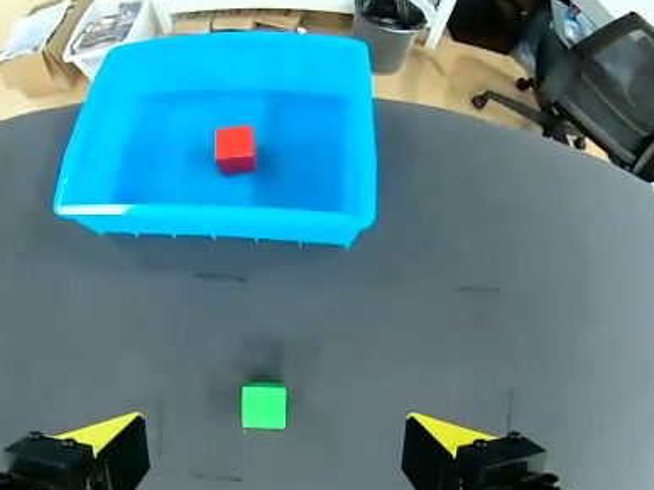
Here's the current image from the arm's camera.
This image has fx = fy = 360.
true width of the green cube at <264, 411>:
30 mm.
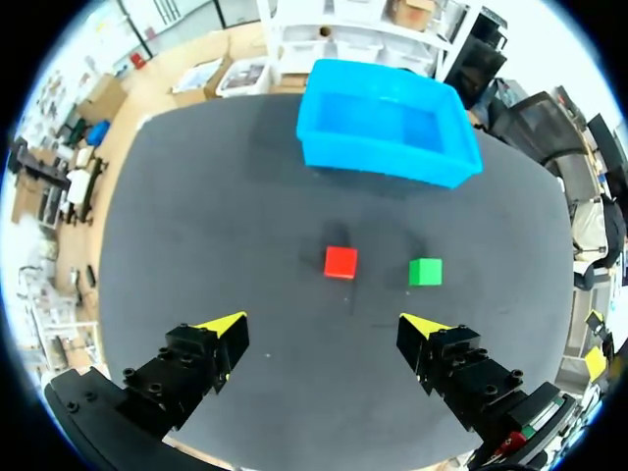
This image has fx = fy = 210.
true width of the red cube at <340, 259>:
31 mm.
